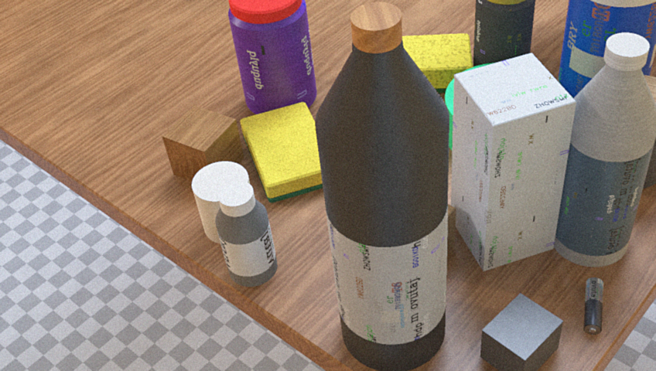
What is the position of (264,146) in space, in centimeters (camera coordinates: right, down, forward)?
(-6.6, -4.0, 84.1)

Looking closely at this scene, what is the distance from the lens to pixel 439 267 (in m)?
0.601

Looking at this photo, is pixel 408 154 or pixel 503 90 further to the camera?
pixel 503 90

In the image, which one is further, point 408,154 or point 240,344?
point 240,344

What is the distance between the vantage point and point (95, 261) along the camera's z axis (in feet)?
6.628

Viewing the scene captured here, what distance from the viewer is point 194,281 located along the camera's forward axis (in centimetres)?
194.6

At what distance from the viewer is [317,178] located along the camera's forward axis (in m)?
0.813

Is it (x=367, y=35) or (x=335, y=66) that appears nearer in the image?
(x=367, y=35)

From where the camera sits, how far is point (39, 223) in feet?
6.997

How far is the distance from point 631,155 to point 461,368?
21.5 cm

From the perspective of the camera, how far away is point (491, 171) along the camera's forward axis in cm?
64.5

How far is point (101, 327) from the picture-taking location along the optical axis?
73.78 inches

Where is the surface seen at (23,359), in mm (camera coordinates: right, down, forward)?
(-680, 390, 1829)

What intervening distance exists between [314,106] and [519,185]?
1.044 ft

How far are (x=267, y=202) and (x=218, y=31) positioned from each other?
322 mm

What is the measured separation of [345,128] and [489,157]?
0.176 meters

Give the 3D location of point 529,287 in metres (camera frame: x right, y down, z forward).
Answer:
(0.176, 0.089, 0.715)

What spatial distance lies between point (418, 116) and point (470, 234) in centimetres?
25.9

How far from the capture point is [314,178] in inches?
31.93

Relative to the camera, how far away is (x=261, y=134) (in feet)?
2.806

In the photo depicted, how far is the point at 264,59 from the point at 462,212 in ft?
0.869

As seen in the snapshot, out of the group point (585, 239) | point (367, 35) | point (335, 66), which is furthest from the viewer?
point (335, 66)

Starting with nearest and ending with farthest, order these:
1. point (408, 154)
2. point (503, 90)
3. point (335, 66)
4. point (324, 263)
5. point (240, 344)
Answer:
point (408, 154)
point (503, 90)
point (324, 263)
point (335, 66)
point (240, 344)
